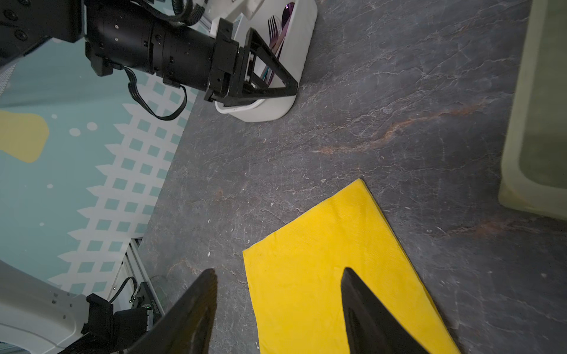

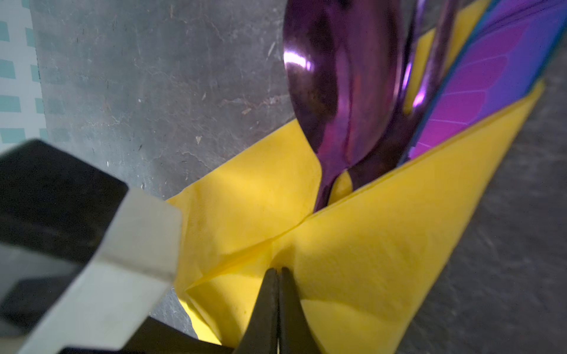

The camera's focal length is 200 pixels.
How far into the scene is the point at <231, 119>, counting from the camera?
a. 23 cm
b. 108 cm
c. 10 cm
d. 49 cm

c

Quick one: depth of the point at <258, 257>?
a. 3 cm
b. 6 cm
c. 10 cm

c

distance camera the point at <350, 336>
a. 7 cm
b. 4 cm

a

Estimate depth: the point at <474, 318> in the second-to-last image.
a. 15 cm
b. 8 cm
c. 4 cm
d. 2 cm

a

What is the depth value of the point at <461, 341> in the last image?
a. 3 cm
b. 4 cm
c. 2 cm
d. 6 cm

d

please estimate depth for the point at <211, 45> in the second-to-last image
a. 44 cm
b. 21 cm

b

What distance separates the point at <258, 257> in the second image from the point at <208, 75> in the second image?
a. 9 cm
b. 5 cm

a

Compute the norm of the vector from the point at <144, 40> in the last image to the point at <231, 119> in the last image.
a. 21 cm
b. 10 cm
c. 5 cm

b

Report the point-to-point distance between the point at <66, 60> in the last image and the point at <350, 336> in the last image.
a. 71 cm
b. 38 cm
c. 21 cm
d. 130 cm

b

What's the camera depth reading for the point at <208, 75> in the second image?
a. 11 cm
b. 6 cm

a

